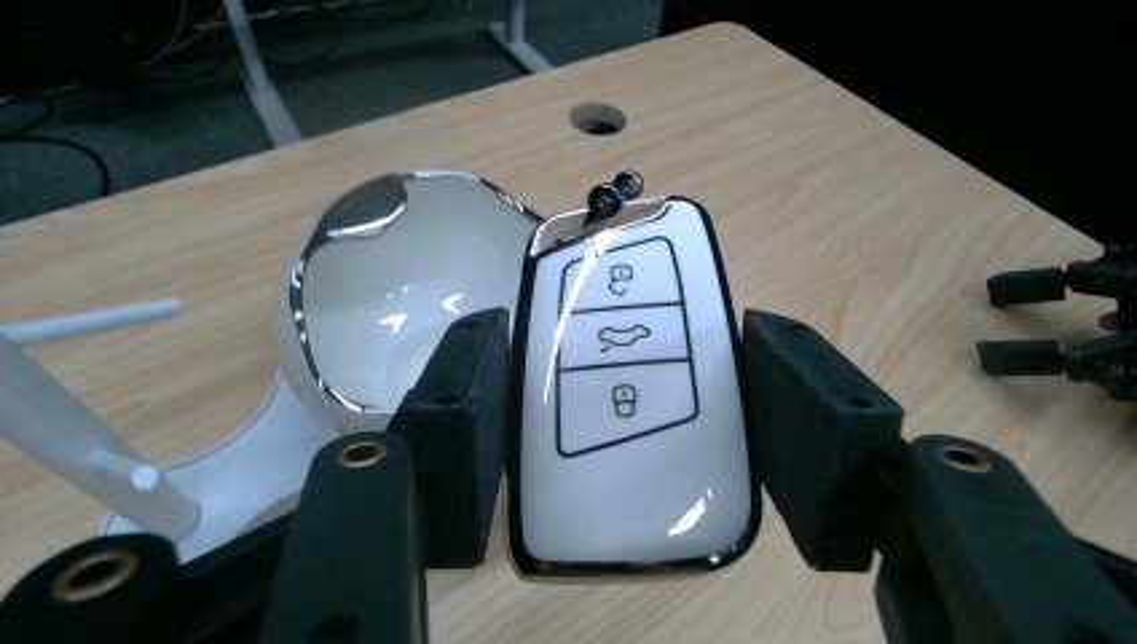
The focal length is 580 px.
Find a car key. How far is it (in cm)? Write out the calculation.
Position in the image: (628, 465)
Opposite edges: (512, 377), (737, 370)
Span in the image = sqrt((737 - 512)**2 + (377 - 370)**2) = 225 px
Physical span ~ 3.8 cm
Depth = focal length * physical span / span in the image = 580 * 3.8 / 225 = 9.8 cm
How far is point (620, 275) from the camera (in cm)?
11.6
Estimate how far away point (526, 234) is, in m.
0.290
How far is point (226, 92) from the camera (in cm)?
157.1
